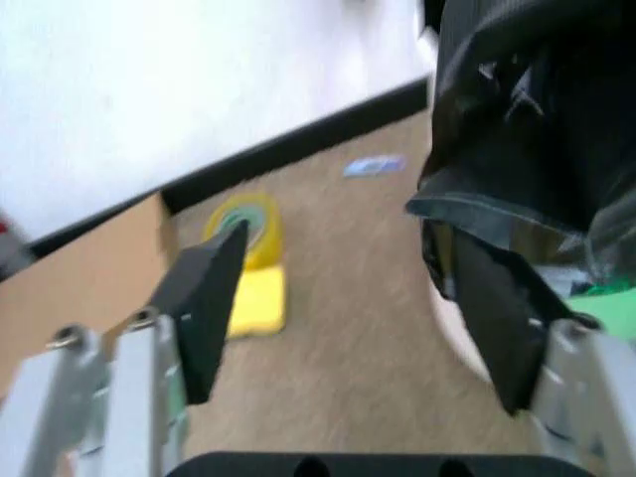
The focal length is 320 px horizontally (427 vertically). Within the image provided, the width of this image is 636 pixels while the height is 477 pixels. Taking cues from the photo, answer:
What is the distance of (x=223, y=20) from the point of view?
49.4 cm

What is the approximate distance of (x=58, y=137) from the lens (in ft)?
1.73

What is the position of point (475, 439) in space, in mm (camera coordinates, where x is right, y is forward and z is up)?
(170, 343, -160)

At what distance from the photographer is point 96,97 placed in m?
0.51

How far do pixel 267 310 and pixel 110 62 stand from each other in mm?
373

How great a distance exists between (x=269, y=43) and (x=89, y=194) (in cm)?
39.3

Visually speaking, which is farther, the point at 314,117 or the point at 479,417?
the point at 314,117

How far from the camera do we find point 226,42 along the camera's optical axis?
51.1 cm

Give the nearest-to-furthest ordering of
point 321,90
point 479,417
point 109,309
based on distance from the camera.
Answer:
point 479,417
point 109,309
point 321,90

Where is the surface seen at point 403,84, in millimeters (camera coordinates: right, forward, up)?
(171, 631, 228)

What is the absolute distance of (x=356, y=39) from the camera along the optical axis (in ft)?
1.84

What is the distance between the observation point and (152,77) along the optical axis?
1.683 ft

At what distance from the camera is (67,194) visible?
1.909 feet

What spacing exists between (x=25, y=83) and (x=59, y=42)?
0.251 ft

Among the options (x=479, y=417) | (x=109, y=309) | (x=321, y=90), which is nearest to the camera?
(x=479, y=417)

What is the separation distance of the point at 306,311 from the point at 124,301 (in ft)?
0.84

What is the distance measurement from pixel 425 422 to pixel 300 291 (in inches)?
8.58

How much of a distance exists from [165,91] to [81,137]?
0.15m

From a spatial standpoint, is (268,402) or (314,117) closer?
(268,402)

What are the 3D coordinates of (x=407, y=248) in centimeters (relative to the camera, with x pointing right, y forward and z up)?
(13.9, 49.2, -1.0)

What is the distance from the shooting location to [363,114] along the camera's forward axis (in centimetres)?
64.1

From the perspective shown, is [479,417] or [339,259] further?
[339,259]

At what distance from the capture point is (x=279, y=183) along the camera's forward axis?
0.63 m
